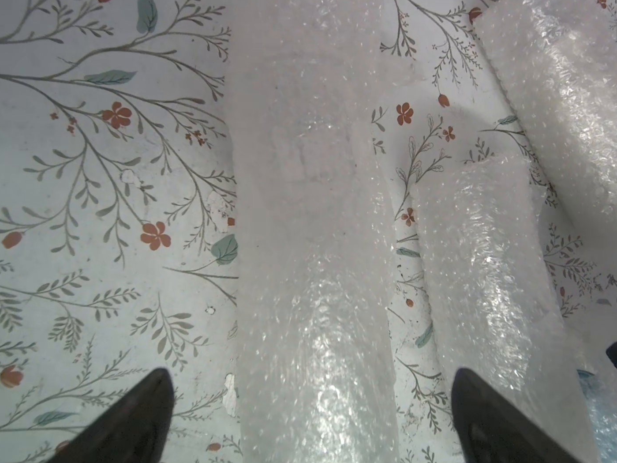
With depth held fixed, what translation aligns the gripper with the bubble wrap located at column 546, row 39? Answer in metres. Just the number. Positive means right and down.
=> +0.171, -0.099
By how much should the gripper move forward to bring its tips level with the bubble wrap located at column 546, row 39? Answer in metres. Just the number.
=> 0.187
